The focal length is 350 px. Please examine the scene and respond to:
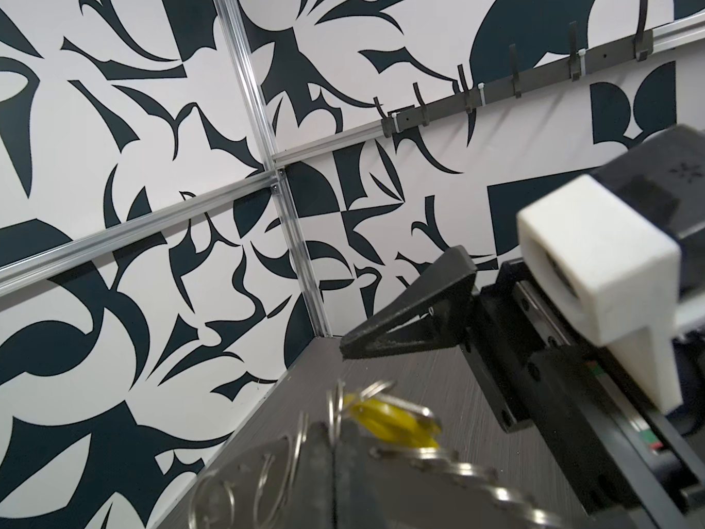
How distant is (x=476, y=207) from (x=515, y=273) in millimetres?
552

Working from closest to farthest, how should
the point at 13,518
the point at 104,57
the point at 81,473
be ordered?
1. the point at 13,518
2. the point at 81,473
3. the point at 104,57

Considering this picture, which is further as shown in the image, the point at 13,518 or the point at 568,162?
the point at 568,162

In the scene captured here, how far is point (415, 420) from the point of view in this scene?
101 mm

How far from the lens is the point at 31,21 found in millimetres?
436

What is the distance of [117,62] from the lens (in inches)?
21.06

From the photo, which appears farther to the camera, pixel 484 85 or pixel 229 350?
pixel 229 350

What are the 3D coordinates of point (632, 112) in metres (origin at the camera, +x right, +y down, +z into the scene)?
(0.422, -0.217, 0.542)

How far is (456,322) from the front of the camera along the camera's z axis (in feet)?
0.655

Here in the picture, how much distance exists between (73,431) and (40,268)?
22.4cm

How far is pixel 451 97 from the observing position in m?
0.610

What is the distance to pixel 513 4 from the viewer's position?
545mm

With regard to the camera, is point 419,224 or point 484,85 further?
point 419,224

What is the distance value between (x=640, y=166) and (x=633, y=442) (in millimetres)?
84

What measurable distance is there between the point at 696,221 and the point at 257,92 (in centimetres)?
85.8

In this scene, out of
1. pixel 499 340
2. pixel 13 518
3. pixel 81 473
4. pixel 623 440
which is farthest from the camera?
pixel 81 473

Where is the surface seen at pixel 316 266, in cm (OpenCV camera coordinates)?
(-10.0, 0.2, 92.9)

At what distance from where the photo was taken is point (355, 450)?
83 millimetres

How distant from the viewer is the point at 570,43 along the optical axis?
1.687 ft

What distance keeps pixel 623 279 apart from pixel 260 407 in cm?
76.0

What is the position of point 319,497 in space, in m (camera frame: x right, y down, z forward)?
(-0.007, 0.042, 0.069)

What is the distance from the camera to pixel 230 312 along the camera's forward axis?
0.733 meters

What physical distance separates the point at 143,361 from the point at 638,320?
0.651 m
